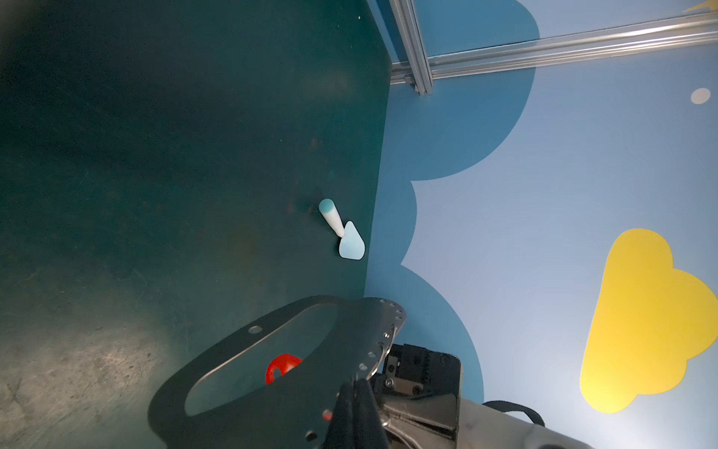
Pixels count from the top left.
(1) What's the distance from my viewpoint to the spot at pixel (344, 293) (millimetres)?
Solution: Depth: 560 mm.
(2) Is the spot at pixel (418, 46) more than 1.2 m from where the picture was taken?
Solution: No
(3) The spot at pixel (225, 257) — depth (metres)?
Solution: Estimated at 0.274 m.
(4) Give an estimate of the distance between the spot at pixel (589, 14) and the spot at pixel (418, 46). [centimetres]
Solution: Close to 29.7 cm.
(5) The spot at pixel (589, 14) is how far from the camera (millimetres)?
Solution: Roughly 452 mm from the viewpoint.
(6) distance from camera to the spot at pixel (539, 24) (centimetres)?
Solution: Somewhere near 48.7 cm.
